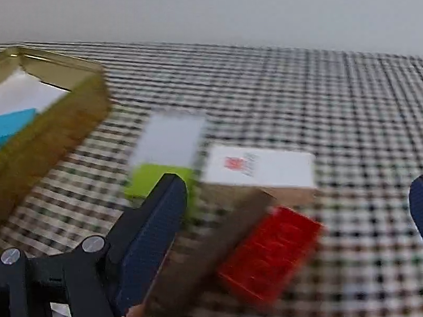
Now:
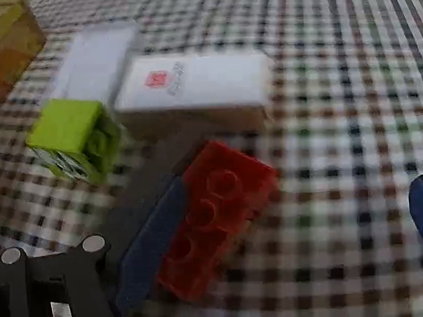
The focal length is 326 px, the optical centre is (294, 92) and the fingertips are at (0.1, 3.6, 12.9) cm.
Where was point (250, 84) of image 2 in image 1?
[304, 174]
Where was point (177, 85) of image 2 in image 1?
[250, 169]
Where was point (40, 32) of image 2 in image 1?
[108, 101]
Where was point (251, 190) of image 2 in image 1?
[306, 239]
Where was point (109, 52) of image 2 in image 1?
[186, 135]
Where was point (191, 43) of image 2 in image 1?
[248, 137]
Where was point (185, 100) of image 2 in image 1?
[258, 181]
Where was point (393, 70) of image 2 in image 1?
[400, 168]
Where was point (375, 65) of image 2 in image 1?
[386, 164]
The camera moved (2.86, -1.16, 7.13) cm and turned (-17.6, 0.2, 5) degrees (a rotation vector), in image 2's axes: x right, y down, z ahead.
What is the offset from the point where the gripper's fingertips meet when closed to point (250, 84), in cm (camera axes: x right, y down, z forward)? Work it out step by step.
Same point in image 1: (304, 174)
Lens distortion: small
With the camera's turn undone = (304, 174) rotated by (17.6, -0.2, -5) degrees = (305, 71)
Disparity in x = 305 - 250 = 55 px
Pixels from centre = 305 - 294 = 11 px
Depth = (focal length * move right - pixels from centre * move ahead) / disparity = (326 * 2.86 - 11 * 7.13) / 55 = (932.36 - 78.43) / 55 = 853.93 / 55 = 15.5 cm
Right of the camera = (x - centre x) * depth / focal length = (250 - 294) * 15.5 / 326 = -2.1 cm
Down from the camera = (y - centre y) * depth / focal length = (84 - 92) * 15.5 / 326 = -0.4 cm
Offset = (right, down, depth) - fingertips = (-2.1, -0.4, 15.5) - (0.1, 3.6, 12.9) = (-2.2, -4.0, 2.6) cm
Is that point where the fingertips would close? no
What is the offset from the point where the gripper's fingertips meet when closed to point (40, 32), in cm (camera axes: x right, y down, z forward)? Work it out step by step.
Same point in image 1: (108, 101)
Lens distortion: too large to triangulate
Estimated depth: about 21.7 cm
Right of the camera: about -22.2 cm
Down from the camera: about -5.2 cm
Offset = (right, down, depth) - fingertips = (-22.2, -5.2, 21.7) - (0.1, 3.6, 12.9) = (-22.3, -8.8, 8.8) cm
Is that point where the fingertips would close? no
